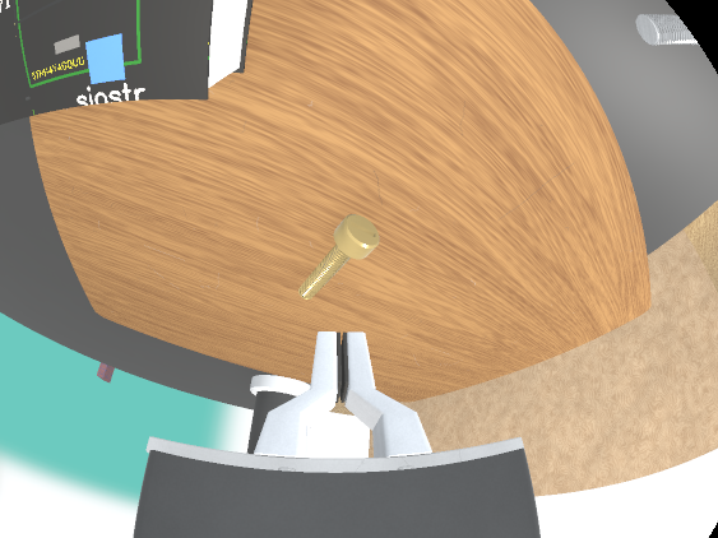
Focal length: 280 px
1. Does the end effector have to travel left to line up with the point at column 60, row 290?
A) No
B) Yes
B
2. fingers to the bolt at column 350, row 241 how far
A) 43 millimeters
B) 75 millimeters
A
3. How far sideways must you move the gripper to be aligned with the point at column 469, row 27?
A) right by 37 millimeters
B) left by 37 millimeters
A
4. How long is a straight line from the fingertips to the point at column 337, row 45?
A) 53 millimeters
B) 497 millimeters
C) 236 millimeters
D) 112 millimeters
D
5. What's the distance to the point at column 60, row 290 from the camera position?
A) 494 millimeters
B) 231 millimeters
B
6. Along the approach direction, how far must the gripper still advance to reach the point at column 469, row 27?
A) 24 millimeters
B) 116 millimeters
C) 253 millimeters
D) 53 millimeters
A
